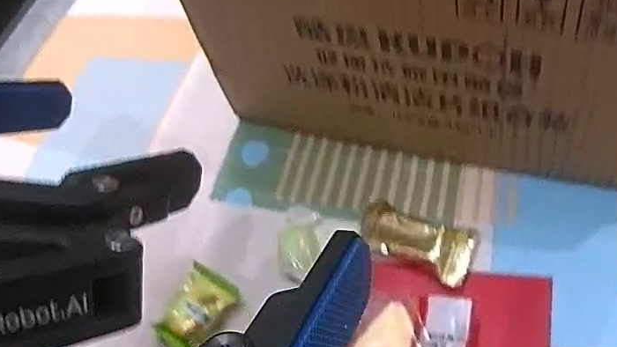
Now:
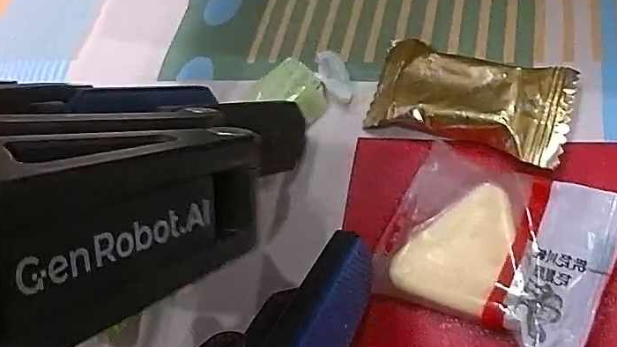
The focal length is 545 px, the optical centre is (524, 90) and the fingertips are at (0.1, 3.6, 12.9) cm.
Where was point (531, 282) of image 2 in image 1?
out of view
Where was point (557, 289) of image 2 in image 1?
out of view
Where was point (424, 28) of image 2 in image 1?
[390, 190]
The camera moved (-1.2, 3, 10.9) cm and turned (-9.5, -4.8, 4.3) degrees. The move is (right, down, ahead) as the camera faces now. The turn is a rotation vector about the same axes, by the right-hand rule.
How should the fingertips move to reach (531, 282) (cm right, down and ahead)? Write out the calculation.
In image 1: out of view, so can't triangulate
Depth by eye ≈ 11.6 cm
Right of the camera ≈ 0.1 cm
Down from the camera ≈ 4.3 cm
From the fingertips = (right, down, depth) - fingertips = (0.1, 4.3, 11.6) - (0.1, 3.6, 12.9) = (0.0, 0.7, -1.3) cm
Between the fingers? yes
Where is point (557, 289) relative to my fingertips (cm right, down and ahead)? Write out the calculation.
In image 1: out of view, so can't triangulate
Depth by eye ≈ 11.5 cm
Right of the camera ≈ 0.7 cm
Down from the camera ≈ 4.4 cm
From the fingertips = (right, down, depth) - fingertips = (0.7, 4.4, 11.5) - (0.1, 3.6, 12.9) = (0.6, 0.8, -1.4) cm
Between the fingers? yes
